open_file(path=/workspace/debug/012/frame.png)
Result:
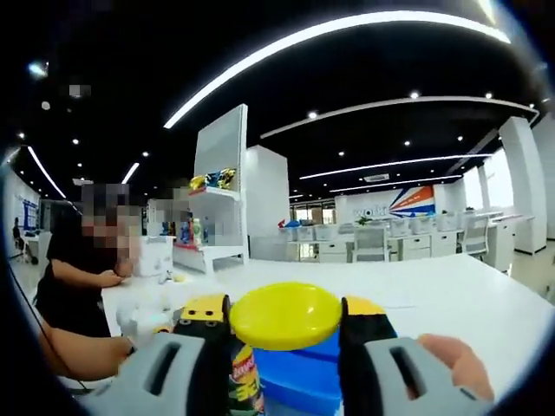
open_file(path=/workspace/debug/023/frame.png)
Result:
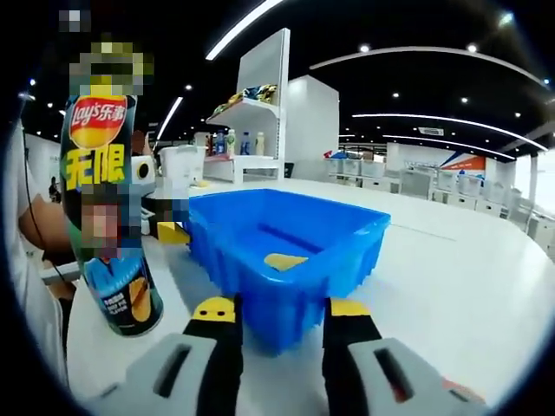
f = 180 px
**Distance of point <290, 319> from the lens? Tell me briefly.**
About 0.09 metres from the camera.

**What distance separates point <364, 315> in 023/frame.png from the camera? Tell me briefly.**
0.07 metres, roughly.

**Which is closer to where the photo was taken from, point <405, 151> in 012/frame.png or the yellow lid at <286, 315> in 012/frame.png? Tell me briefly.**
It's the yellow lid at <286, 315> in 012/frame.png.

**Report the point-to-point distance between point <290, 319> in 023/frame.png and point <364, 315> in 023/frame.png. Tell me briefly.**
That's roughly 0.04 metres.

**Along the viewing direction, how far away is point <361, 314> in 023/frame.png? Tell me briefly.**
0.08 metres, roughly.

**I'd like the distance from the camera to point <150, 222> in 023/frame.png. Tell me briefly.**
Point <150, 222> in 023/frame.png sits about 0.19 metres away.

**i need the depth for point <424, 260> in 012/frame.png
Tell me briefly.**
That's 0.79 metres.

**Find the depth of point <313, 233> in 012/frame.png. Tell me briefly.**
Depth: 2.67 metres.

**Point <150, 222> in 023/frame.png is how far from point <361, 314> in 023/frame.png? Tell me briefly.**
Approximately 0.25 metres.

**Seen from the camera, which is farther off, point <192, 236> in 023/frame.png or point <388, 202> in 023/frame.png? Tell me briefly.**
Point <388, 202> in 023/frame.png lies farther out.

